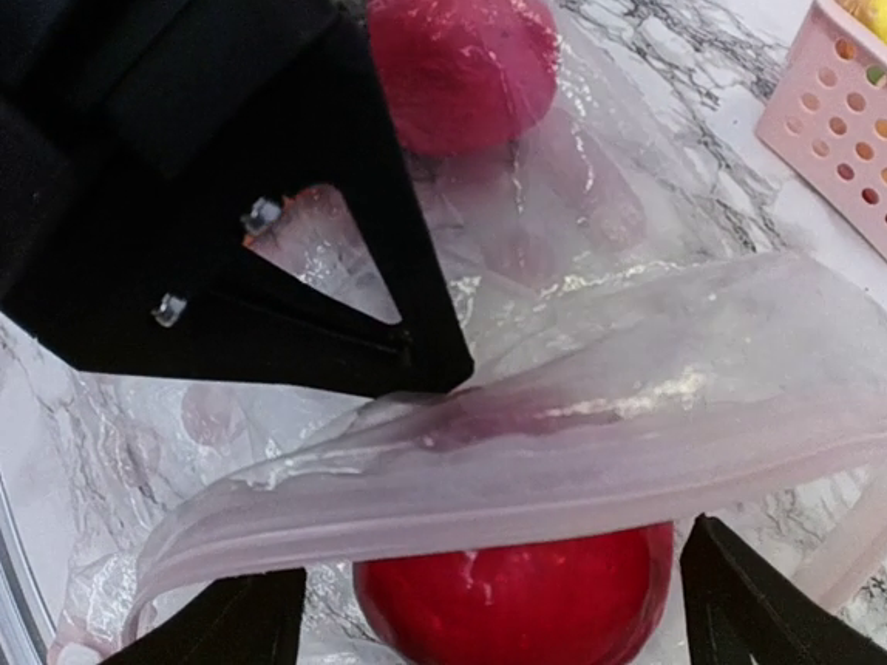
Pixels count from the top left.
### Is the pink basket seen at (864, 155) left or right of the gripper, and by how much?
(A) 14.9 centimeters right
(B) 14.9 centimeters left
A

### how far is the red fruit seen at (516, 619) off the gripper centerline, left or right, in centimeters?
0.4 centimeters right

### Would the gripper still be short of the pink basket seen at (864, 155) after advancing 4.7 centimeters in the direction it points?
(A) Yes
(B) No
A

### Depth reading at the red fruit seen at (516, 619)?
(A) 8.1 centimeters
(B) 5.0 centimeters
A

